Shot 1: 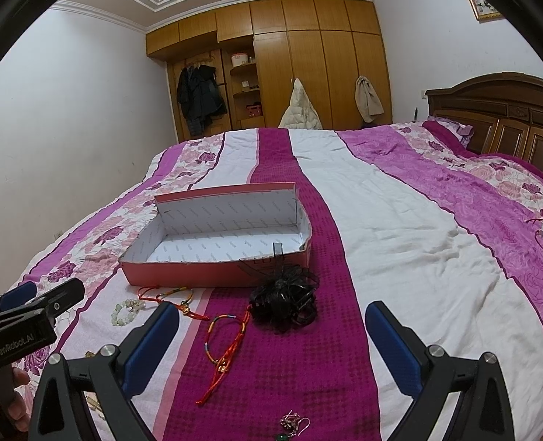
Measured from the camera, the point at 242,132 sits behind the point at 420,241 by ninety-eight centimetres.
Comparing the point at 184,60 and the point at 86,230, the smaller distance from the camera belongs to the point at 86,230.
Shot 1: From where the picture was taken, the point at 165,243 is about forty centimetres away.
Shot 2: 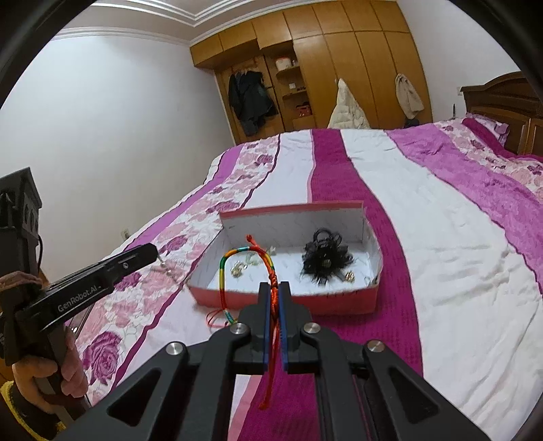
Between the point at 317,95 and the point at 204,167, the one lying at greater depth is the point at 204,167.
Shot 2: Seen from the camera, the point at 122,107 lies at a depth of one hundred thirty centimetres.
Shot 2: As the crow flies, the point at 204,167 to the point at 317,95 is one hundred seventy centimetres.
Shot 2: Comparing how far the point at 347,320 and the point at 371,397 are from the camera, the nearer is the point at 371,397.
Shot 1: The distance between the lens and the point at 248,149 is one hundred seventeen centimetres.
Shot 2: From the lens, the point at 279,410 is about fifteen centimetres away.
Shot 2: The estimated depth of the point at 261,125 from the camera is two hundred ninety centimetres.
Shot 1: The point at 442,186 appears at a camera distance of fifty-four centimetres.
